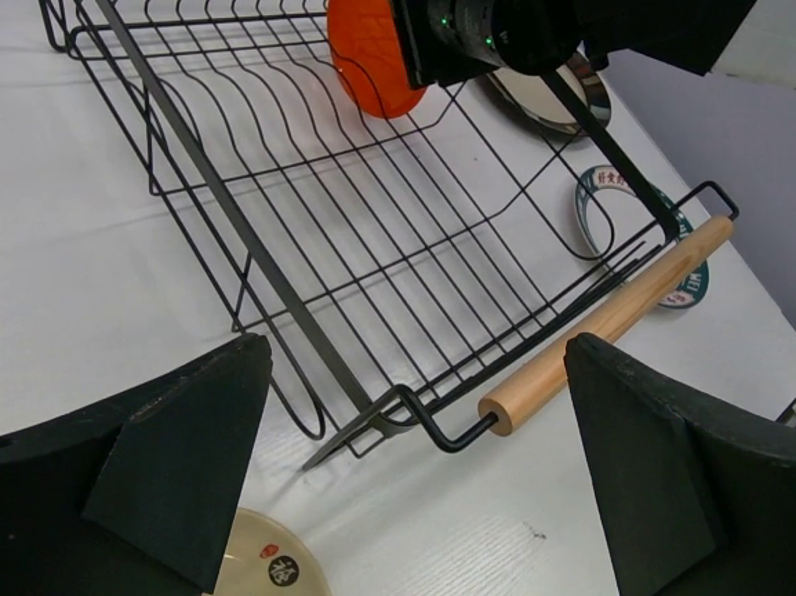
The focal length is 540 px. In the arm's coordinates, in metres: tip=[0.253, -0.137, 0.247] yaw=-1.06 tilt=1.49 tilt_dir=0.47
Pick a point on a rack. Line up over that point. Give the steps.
Rack: pixel (404, 254)
Spot straight below the gripper: (261, 505)
Offset right in the picture ≈ 0.088 m
Offset up in the picture ≈ 0.218 m
Picture right, in the arm's axes = (cos(yaw), sin(yaw)) = (cos(-1.06), sin(-1.06)) = (0.489, -0.872)
Picture up, in the arm's axes = (-sin(yaw), cos(yaw)) = (0.872, 0.489)
Move = offset right · picture right + offset up · picture up = 0.088 · (0.489, -0.872) + 0.218 · (0.872, 0.489) = (0.233, 0.030) m
Goal = tip + move = (0.253, -0.137) + (0.233, 0.030) = (0.486, -0.107) m
Length of the move = √(0.233² + 0.030²) = 0.235 m
Lined up before the move (within 0.02 m)? 0.235 ≥ 0.02, so no
